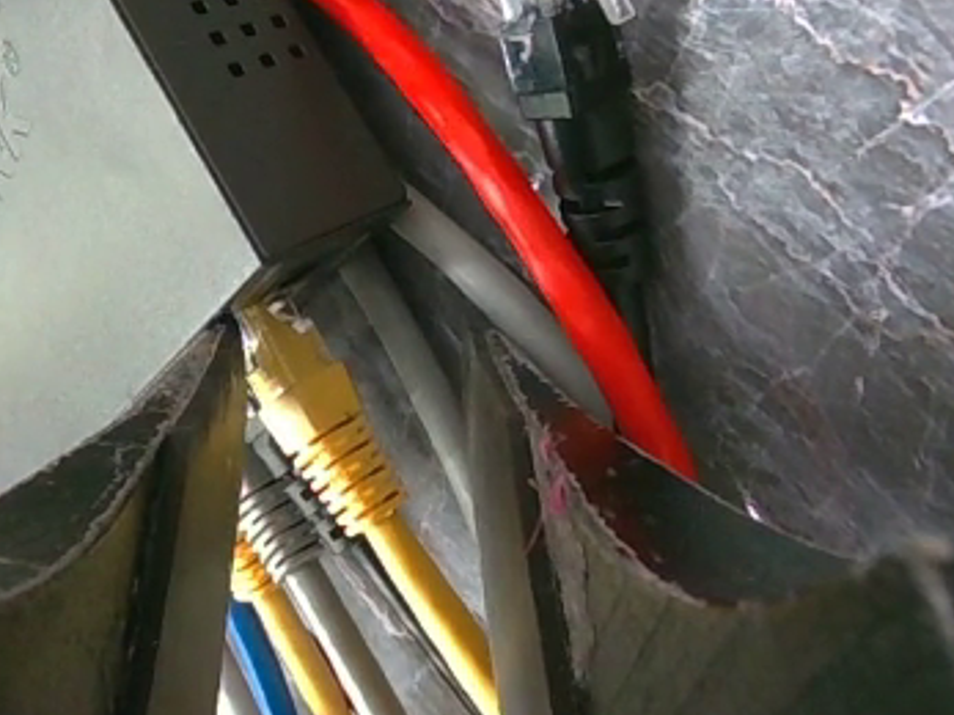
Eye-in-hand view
**Question:** How far must I translate sideways so my jaws align with the yellow plug at [309, 405]? Report lengths in cm. Just the number. Use signs: + is right.
**Answer:** -0.6

